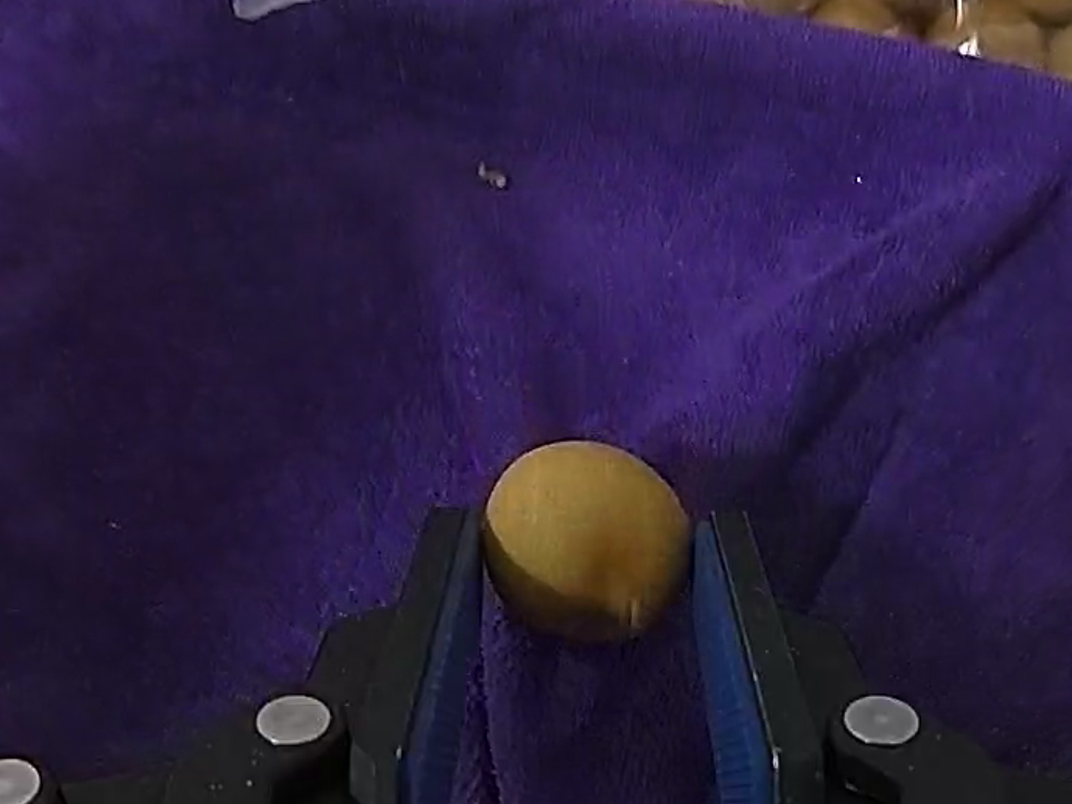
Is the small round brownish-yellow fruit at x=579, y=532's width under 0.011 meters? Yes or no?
No.
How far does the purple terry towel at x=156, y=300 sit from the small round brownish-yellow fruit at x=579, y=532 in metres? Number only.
0.11
